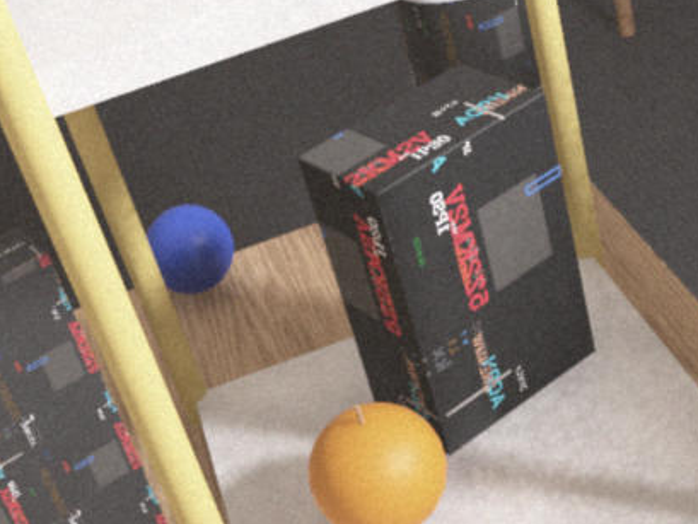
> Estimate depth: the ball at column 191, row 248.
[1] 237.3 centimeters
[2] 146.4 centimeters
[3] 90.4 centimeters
3
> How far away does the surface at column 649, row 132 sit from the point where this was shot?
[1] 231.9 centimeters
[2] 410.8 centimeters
1
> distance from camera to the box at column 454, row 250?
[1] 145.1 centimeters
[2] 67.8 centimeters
2
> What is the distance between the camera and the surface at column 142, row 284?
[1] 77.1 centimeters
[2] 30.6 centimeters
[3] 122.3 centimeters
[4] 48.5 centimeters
1
